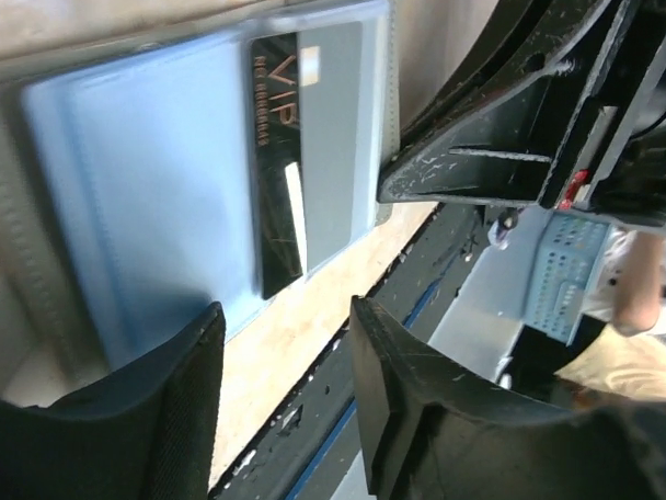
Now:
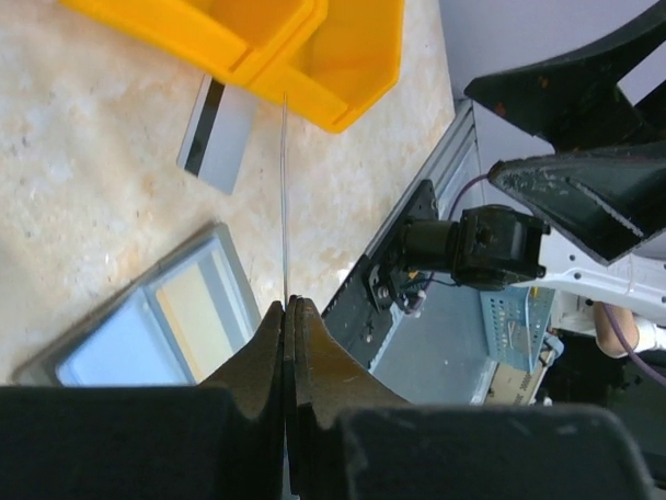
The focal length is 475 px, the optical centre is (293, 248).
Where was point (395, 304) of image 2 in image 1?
[495, 224]
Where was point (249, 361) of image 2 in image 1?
on the gripper
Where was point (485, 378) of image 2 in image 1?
[513, 342]
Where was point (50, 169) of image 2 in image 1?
out of view
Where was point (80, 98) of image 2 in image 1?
out of view
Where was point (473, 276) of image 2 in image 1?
[629, 197]
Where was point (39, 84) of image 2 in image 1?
out of view
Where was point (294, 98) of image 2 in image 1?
out of view
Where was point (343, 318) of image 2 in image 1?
[450, 221]
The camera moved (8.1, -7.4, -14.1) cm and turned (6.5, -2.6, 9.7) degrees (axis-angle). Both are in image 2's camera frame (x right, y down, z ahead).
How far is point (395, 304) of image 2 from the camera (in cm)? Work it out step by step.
Same point in image 1: (495, 224)
Lens distortion: small
With the camera's turn undone = (495, 224) rotated by (-6.5, 2.6, -9.7) degrees = (518, 242)
Shift in x = 518 − 395 = 123 px
Pixels from centre = 518 − 293 = 225 px
Depth = (focal length × move right − pixels from centre × move ahead) ÷ shift = (475 × 8.1 − 225 × (-14.1)) ÷ 123 = (3847.5 − (-3172.5)) ÷ 123 = 7020 ÷ 123 = 57.1 cm
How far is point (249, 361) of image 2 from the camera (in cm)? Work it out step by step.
Same point in image 1: it moves with the camera, so can't triangulate
Estimated depth ≈ 9.5 cm
